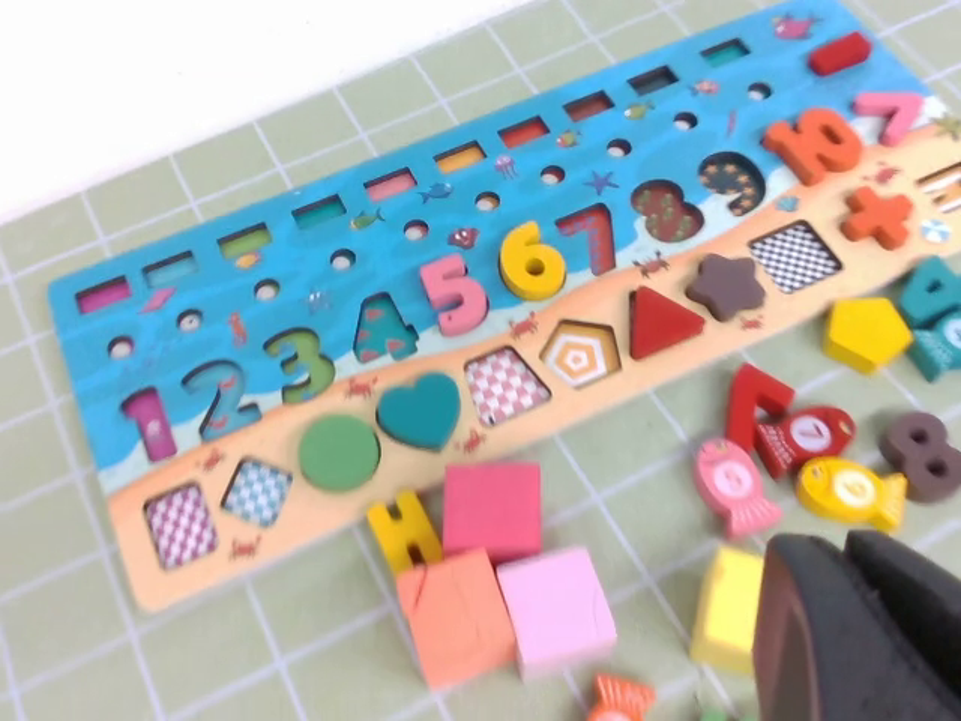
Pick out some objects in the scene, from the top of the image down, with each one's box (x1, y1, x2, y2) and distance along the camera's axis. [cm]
1. wooden puzzle board: [0, 2, 961, 719], 35.6 cm
2. pink toy fish: [775, 14, 820, 41], 50.6 cm
3. pink block: [854, 93, 923, 146], 46.6 cm
4. orange block: [763, 108, 863, 186], 45.4 cm
5. orange block: [841, 186, 913, 251], 42.9 cm
6. yellow number six: [500, 221, 566, 300], 43.1 cm
7. red toy fish: [447, 228, 479, 249], 44.0 cm
8. red triangle piece: [631, 287, 704, 360], 40.9 cm
9. yellow block: [824, 297, 913, 374], 40.0 cm
10. green heart piece: [377, 373, 461, 451], 38.7 cm
11. red toy fish: [757, 406, 856, 479], 37.4 cm
12. brown number eight: [880, 412, 961, 503], 37.3 cm
13. pink toy fish: [695, 439, 782, 539], 36.7 cm
14. yellow toy fish: [797, 457, 907, 533], 36.3 cm
15. pink block: [443, 463, 542, 563], 34.2 cm
16. yellow block: [366, 491, 443, 577], 36.4 cm
17. pink block: [497, 547, 617, 679], 32.2 cm
18. yellow block: [691, 547, 763, 674], 31.6 cm
19. orange block: [396, 550, 517, 689], 32.2 cm

